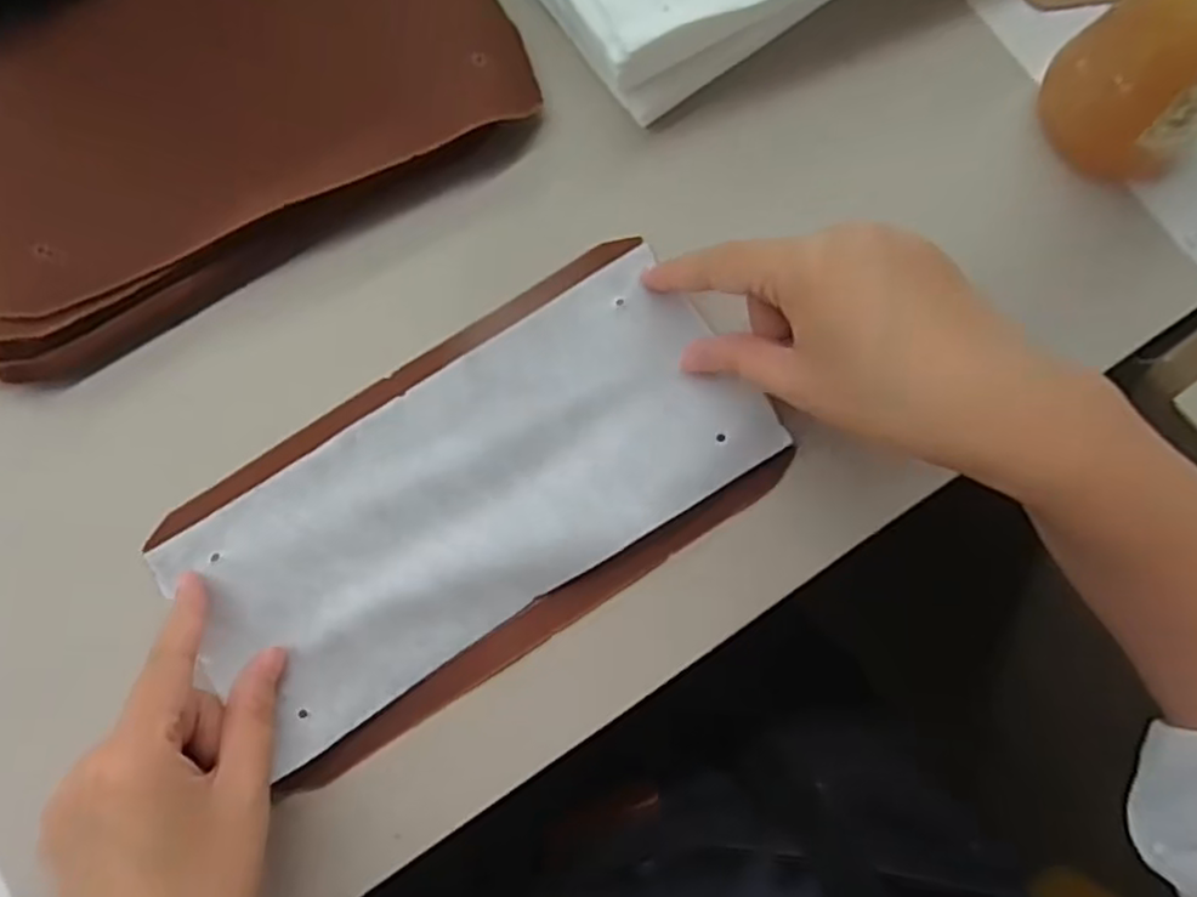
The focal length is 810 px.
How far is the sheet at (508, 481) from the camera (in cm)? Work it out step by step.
Opposite edges: (202, 653), (709, 330)
Physical size ≈ 25.1 cm
Size in pixels = √((709 - 202)² + (653 - 330)²) = 601 px
Depth = focal length · physical size / size in pixels = 810 · 25.1 / 601 = 33.8 cm
